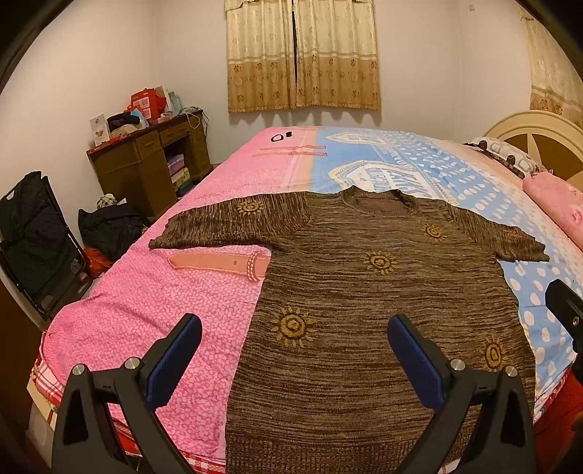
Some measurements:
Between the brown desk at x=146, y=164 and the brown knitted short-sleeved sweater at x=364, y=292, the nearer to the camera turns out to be the brown knitted short-sleeved sweater.
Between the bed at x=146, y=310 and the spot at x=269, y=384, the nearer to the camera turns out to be the spot at x=269, y=384.
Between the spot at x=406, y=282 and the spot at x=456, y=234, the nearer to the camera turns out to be the spot at x=406, y=282.
